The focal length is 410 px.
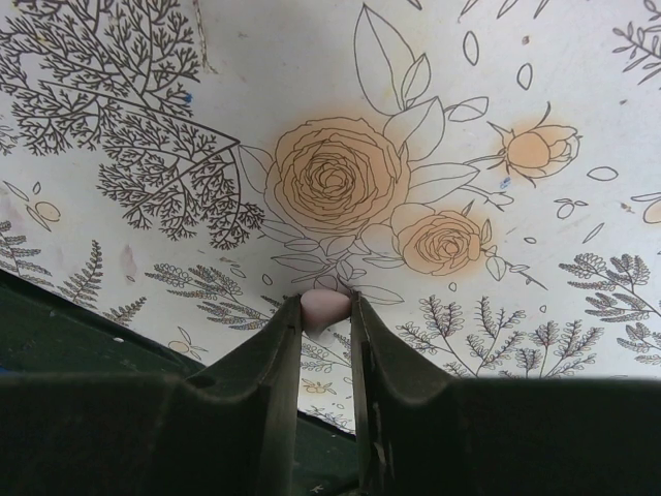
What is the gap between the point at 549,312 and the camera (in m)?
0.152

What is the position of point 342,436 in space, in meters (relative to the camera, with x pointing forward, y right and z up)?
(0.226, 0.006, -0.103)

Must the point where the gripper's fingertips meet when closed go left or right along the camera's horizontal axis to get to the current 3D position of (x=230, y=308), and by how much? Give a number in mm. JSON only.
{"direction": "left", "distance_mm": 36}

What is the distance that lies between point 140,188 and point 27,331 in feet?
0.335

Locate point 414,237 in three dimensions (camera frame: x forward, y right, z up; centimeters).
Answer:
(13.0, 2.7, 0.5)

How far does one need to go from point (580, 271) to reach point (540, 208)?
3.4cm

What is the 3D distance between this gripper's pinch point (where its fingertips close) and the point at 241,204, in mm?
50

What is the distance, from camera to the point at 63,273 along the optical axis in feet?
0.470

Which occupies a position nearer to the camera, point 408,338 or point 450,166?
point 450,166

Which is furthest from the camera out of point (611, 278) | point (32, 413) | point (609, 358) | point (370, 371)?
point (609, 358)

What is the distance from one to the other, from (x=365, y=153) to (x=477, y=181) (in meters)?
0.034

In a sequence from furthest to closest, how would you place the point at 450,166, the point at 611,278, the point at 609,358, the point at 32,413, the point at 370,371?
the point at 609,358, the point at 611,278, the point at 450,166, the point at 370,371, the point at 32,413

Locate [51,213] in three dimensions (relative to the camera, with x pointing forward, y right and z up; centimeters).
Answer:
(12.6, -8.8, 1.2)

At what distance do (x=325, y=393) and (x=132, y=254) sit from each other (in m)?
0.107

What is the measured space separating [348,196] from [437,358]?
0.090 metres

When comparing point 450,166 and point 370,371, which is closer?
point 370,371

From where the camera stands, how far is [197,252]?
0.136 m

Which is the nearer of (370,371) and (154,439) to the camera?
(154,439)

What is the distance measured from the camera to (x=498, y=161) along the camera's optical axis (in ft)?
0.366

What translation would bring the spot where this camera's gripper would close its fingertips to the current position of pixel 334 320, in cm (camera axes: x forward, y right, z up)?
(0.2, 0.3, -0.6)

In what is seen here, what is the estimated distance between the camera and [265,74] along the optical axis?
9.8 cm

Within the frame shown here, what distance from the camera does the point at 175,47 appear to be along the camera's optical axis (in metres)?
0.094

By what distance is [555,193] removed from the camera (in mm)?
118

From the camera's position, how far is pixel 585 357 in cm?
16.9

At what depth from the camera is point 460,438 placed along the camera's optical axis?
36 millimetres

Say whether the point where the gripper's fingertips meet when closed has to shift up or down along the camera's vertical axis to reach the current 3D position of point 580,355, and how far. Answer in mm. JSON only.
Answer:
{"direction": "down", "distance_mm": 24}

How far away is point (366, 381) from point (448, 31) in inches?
3.15
